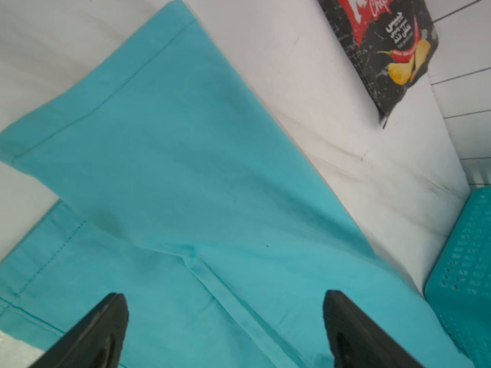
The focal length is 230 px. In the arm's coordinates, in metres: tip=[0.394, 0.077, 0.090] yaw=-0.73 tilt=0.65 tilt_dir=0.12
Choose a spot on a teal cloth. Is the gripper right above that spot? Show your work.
Teal cloth: pixel (199, 220)
Spot straight below the gripper: (169, 248)
Offset right in the picture ≈ 0.020 m
Offset up in the picture ≈ 0.017 m
Picture right, in the arm's axes = (cos(yaw), sin(yaw)) = (cos(-0.73), sin(-0.73)) = (0.745, -0.667)
Picture up, in the arm's axes = (-sin(yaw), cos(yaw)) = (0.667, 0.745)
Move = offset right × picture right + offset up × picture up = 0.020 × (0.745, -0.667) + 0.017 × (0.667, 0.745) = (0.026, -0.001) m
New position = tip + move = (0.394, 0.077) + (0.026, -0.001) = (0.420, 0.076) m
Length of the move = √(0.026² + (-0.001)²) = 0.026 m
Lined up (within 0.02 m)? 0.026 ≥ 0.02, so no
